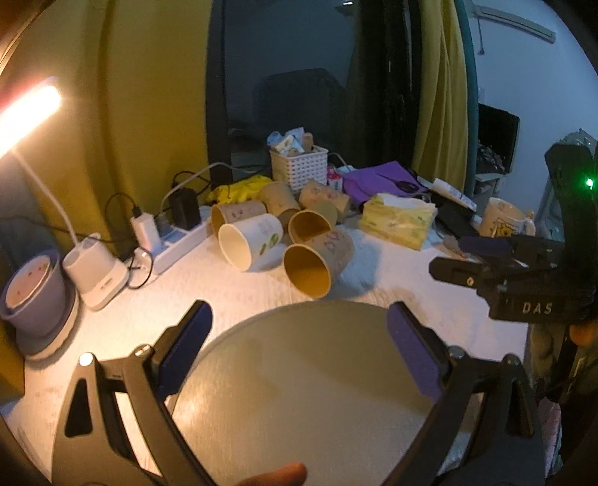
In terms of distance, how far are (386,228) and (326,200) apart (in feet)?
0.380

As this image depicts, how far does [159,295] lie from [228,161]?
0.328 metres

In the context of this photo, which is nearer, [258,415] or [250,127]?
[258,415]

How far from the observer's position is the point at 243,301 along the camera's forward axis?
0.291 metres

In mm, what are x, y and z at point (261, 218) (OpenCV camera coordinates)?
(-55, -40, 347)

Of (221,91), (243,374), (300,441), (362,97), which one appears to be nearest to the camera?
(300,441)

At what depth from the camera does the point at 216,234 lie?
1.304 ft

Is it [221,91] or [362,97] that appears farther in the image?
[362,97]

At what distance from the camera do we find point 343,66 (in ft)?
2.441

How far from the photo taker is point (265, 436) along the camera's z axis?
149 mm

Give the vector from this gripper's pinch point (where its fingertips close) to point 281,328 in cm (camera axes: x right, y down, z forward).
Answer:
(-1.8, 6.2, 12.1)

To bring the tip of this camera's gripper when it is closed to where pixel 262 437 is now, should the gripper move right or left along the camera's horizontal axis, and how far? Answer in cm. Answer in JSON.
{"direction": "left", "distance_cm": 3.1}

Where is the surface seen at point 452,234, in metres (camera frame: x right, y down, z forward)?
(0.297, -0.019, 0.371)

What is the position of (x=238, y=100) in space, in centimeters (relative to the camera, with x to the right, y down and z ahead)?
(-15.4, -37.4, 50.1)

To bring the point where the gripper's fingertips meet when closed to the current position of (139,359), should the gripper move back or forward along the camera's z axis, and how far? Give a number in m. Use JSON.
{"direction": "back", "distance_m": 0.068}

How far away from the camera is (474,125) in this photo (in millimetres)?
732

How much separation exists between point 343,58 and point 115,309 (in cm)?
109.3

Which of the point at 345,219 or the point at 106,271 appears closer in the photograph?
the point at 106,271

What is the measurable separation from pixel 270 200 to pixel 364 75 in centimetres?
87.8

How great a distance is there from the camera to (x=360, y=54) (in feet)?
2.389

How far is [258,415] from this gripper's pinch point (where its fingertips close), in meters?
0.132

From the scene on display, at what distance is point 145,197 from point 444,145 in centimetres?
112.4

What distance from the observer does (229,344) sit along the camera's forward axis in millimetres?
232

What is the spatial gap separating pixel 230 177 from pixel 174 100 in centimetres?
20.9

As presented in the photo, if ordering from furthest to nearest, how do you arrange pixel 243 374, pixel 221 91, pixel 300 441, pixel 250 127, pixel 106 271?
pixel 250 127 → pixel 221 91 → pixel 106 271 → pixel 243 374 → pixel 300 441

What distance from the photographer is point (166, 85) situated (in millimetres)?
258

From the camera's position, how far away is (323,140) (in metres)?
0.849
